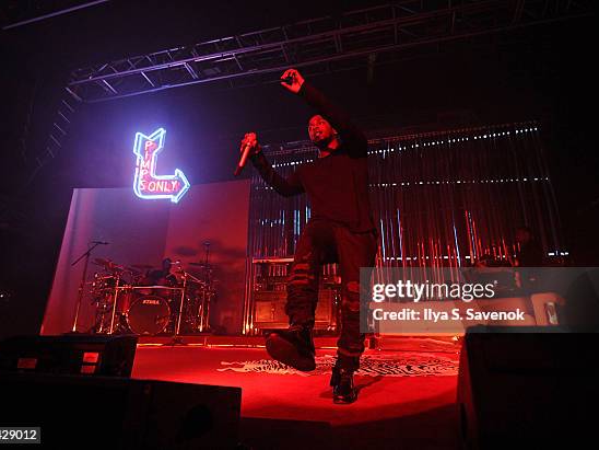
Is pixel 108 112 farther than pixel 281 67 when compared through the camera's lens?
Yes

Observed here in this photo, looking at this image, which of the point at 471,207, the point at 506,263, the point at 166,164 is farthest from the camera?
the point at 166,164

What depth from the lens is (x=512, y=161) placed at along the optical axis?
289 inches

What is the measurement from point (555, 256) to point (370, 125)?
14.7 feet

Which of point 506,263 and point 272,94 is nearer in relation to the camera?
point 506,263

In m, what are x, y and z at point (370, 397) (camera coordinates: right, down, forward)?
(0.38, 0.92, 1.86)

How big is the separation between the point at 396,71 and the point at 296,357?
20.1 feet

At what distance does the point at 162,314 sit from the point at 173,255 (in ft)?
8.23

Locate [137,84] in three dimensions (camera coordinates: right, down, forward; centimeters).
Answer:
(-326, -281, 697)

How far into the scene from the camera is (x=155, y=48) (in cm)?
600

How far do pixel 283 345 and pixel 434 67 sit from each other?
628 centimetres

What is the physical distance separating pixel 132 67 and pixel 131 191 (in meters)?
3.06

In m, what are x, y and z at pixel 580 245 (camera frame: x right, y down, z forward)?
(4.80, 0.35, 5.92)

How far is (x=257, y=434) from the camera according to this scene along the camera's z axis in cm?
129

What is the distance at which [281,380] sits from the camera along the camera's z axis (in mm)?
2355

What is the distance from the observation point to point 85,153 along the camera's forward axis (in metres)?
7.45

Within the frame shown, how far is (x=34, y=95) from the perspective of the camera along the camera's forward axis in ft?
19.2

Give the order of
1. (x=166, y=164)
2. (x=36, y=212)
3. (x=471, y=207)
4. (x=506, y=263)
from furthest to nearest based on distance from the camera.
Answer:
(x=166, y=164) → (x=471, y=207) → (x=36, y=212) → (x=506, y=263)

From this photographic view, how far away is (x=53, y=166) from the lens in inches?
259

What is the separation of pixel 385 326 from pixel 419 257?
5.51ft

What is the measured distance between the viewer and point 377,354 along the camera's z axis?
4.31 m

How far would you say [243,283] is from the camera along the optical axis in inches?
322

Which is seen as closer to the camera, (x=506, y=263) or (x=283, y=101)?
(x=506, y=263)
